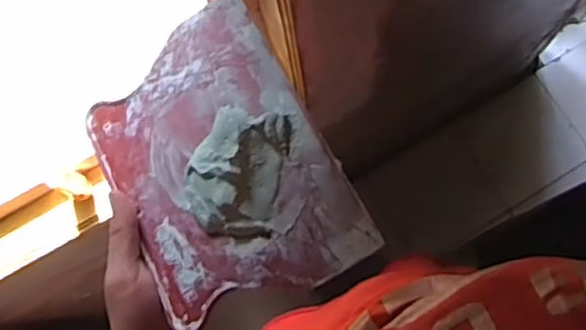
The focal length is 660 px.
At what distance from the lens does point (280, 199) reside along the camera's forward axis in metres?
0.418

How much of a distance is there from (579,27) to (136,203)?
1.854 metres

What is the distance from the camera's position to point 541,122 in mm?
1965

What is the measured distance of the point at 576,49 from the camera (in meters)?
1.978

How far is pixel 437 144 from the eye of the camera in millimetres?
1915

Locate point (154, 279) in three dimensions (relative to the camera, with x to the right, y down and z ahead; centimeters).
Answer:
(-8.9, 7.3, 43.5)

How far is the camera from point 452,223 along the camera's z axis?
1895 mm

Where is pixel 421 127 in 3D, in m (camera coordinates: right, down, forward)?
(0.372, -0.108, 1.906)

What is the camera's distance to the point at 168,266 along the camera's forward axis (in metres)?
0.438

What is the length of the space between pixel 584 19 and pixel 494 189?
1.966 feet

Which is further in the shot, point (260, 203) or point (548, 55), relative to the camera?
point (548, 55)

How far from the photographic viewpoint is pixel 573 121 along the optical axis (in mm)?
1942

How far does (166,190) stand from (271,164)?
0.078 metres

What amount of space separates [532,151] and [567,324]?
175.6 centimetres

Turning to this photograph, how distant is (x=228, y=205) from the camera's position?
0.416 meters

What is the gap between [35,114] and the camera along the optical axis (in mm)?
2091

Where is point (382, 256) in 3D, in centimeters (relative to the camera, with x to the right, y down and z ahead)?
(24.1, 24.4, 178.0)

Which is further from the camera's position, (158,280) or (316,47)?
(316,47)

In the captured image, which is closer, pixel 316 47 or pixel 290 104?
pixel 290 104

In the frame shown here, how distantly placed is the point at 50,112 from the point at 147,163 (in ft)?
5.851

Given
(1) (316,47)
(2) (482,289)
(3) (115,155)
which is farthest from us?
(1) (316,47)

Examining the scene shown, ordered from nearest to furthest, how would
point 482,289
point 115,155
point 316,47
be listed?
point 482,289, point 115,155, point 316,47

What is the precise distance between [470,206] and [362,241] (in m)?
1.588
